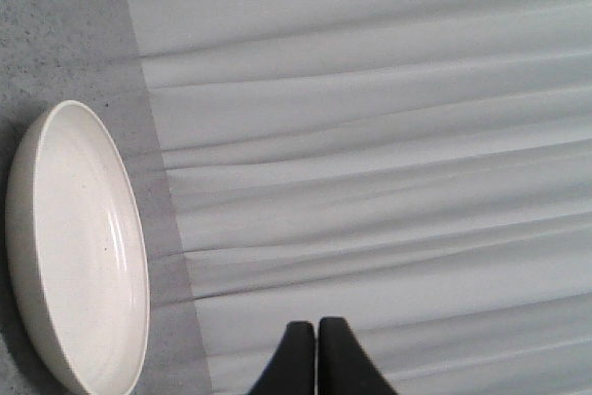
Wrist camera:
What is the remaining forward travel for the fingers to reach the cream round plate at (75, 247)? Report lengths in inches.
9.0 inches

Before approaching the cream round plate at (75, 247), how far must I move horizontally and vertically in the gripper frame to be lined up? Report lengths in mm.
162 millimeters left, then 73 millimeters down

